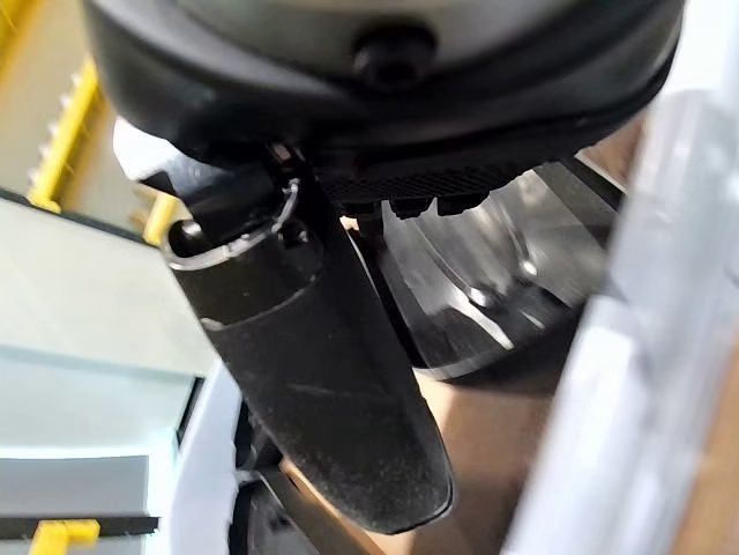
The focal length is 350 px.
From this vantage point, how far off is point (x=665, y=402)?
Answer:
102 mm.
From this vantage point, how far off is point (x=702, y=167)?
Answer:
102 mm.
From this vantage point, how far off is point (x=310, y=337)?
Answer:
66 mm.
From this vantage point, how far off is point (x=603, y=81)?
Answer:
51 mm.
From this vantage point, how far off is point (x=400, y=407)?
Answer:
77 mm.
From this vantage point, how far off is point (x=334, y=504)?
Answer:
89 mm.
